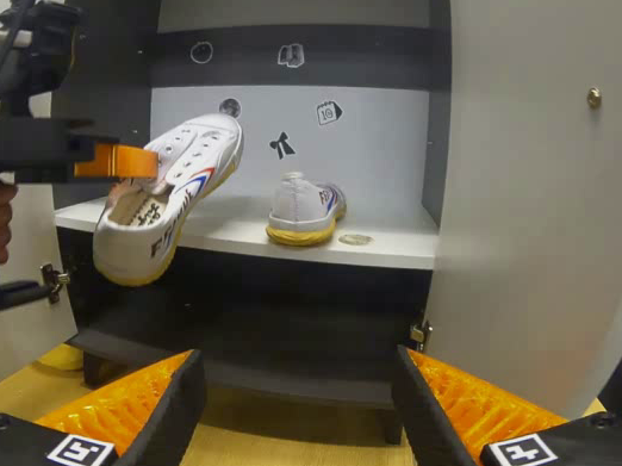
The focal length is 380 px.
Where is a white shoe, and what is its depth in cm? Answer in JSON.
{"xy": [306, 213], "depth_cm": 36.2}
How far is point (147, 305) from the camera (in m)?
0.588
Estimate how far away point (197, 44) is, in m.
0.611
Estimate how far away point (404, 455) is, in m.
0.379
